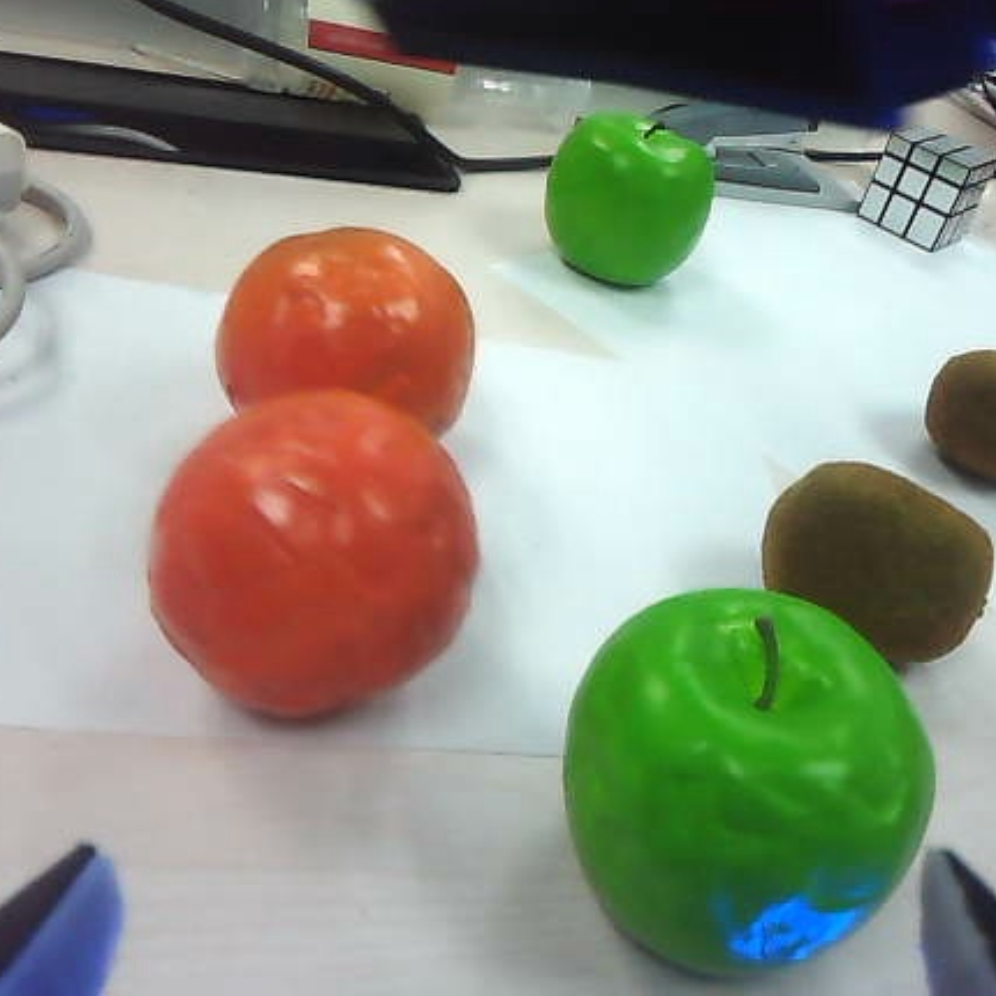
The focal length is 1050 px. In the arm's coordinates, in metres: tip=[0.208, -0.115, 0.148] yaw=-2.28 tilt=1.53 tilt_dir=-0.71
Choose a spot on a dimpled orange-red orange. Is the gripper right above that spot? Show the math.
Dimpled orange-red orange: at (341, 306)
Spot straight below the gripper: below the image
Offset right in the image ~ -0.063 m
Offset up in the image ~ 0.218 m
Image right, in the arm's axes = (cos(yaw), sin(yaw)) = (cos(-2.28), sin(-2.28)) = (-0.651, -0.759)
Image up, in the arm's axes = (-sin(yaw), cos(yaw)) = (0.759, -0.651)
Move = offset right * image right + offset up * image up = -0.063 * (-0.651, -0.759) + 0.218 * (0.759, -0.651) = (0.206, -0.094) m
Goal = tip + move = (0.208, -0.115) + (0.206, -0.094) = (0.414, -0.209) m
Length of the move = sqrt(0.206**2 + (-0.094)**2) = 0.226 m
Lined up (within 0.02 m)? 0.226 >= 0.02, so no
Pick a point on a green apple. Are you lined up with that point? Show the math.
Green apple: at (751, 765)
Spot straight below the gripper: below the image
Offset right in the image ~ 0.051 m
Offset up in the image ~ 0.082 m
Image right, in the arm's axes = (cos(yaw), sin(yaw)) = (cos(-2.28), sin(-2.28)) = (-0.651, -0.759)
Image up, in the arm's axes = (-sin(yaw), cos(yaw)) = (0.759, -0.651)
Move = offset right * image right + offset up * image up = 0.051 * (-0.651, -0.759) + 0.082 * (0.759, -0.651) = (0.029, -0.092) m
Goal = tip + move = (0.208, -0.115) + (0.029, -0.092) = (0.237, -0.207) m
Length of the move = sqrt(0.029**2 + (-0.092)**2) = 0.096 m
Lined up (within 0.02 m)? 0.096 >= 0.02, so no
